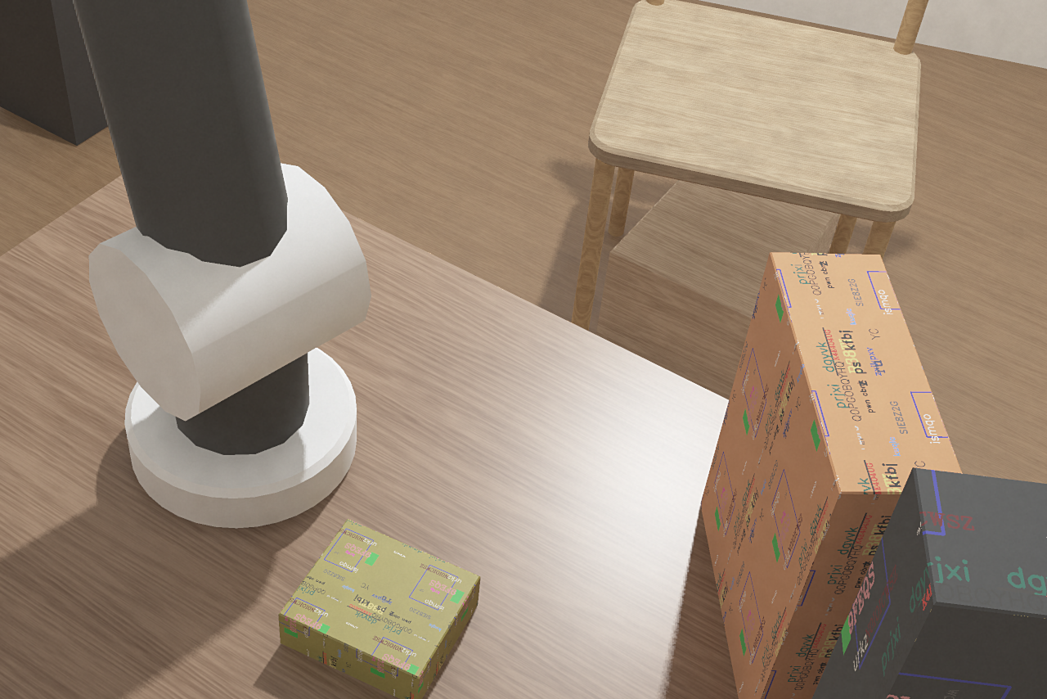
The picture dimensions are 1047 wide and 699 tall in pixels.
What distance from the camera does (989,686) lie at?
0.445 m

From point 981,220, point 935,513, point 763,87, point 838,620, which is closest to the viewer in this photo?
point 935,513

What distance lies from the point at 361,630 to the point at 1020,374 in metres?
1.781

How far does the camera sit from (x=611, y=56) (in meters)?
2.830

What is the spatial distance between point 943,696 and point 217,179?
1.359 ft

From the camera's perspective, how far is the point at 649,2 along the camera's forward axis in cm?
209.6

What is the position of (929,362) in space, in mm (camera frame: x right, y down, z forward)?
(668, 21, 2256)

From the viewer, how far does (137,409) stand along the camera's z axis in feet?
2.651

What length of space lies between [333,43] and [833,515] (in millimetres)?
2346

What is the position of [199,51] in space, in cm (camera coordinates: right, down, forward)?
(-15.1, -13.9, 64.0)

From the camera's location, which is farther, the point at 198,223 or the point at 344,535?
the point at 344,535

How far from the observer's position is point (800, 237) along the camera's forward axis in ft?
7.012

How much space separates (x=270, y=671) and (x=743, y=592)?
0.256 meters

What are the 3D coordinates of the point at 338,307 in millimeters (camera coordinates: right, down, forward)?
(-100, -23, 743)

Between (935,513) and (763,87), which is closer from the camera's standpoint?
(935,513)

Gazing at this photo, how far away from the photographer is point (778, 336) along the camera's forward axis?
67.9cm

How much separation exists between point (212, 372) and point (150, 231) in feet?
0.256

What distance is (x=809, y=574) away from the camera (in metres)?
0.625

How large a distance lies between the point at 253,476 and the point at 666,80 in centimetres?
130.6

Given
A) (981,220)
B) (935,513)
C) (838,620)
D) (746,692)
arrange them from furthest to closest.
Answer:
(981,220), (746,692), (838,620), (935,513)

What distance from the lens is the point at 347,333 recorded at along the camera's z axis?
3.010ft

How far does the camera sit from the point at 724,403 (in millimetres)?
901
